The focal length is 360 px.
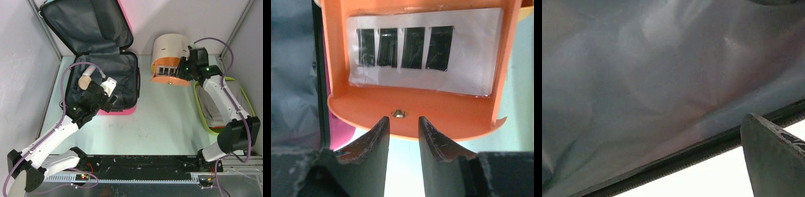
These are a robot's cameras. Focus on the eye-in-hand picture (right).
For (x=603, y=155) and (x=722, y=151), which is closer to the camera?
(x=722, y=151)

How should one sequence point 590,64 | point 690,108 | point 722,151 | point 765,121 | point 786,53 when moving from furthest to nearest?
point 590,64
point 690,108
point 786,53
point 722,151
point 765,121

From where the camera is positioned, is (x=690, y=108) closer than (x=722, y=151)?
No

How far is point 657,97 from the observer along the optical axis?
0.318 metres

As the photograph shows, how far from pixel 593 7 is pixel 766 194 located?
0.269 meters

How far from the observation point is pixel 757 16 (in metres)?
0.286

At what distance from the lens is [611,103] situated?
0.334 meters

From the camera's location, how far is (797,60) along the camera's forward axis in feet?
0.800

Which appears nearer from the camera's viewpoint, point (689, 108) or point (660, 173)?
point (660, 173)

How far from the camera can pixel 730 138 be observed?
21.4 centimetres

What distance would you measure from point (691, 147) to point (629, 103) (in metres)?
0.121

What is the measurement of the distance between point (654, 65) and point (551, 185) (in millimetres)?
145

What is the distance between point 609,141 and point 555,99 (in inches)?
2.80

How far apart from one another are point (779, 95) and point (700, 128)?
5.1cm

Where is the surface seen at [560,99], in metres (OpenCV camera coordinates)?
(-0.111, 0.001, 0.348)

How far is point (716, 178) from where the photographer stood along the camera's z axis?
330 mm

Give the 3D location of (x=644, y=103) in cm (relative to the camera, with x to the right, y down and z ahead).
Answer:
(-2.7, 0.4, 32.3)

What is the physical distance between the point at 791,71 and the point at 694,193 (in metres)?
0.158

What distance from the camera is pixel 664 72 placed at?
313mm

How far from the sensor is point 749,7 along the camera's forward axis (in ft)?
0.946

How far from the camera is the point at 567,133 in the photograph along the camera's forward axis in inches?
13.97

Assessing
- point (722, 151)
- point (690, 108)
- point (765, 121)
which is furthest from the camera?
point (690, 108)

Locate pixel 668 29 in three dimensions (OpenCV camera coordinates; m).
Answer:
(-0.005, -0.059, 0.308)
